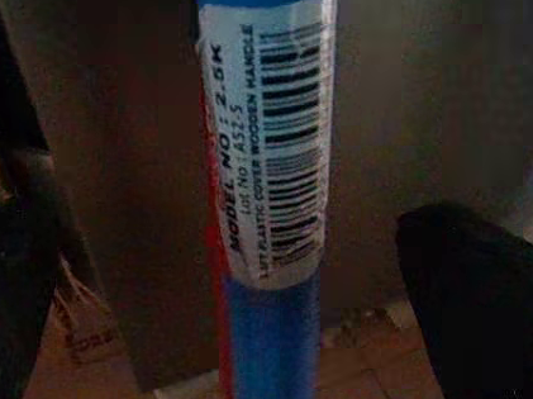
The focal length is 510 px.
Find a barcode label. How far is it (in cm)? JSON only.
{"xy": [267, 57], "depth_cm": 6.6}
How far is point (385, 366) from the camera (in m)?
0.81
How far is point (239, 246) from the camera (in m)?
0.09
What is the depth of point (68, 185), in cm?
41.1
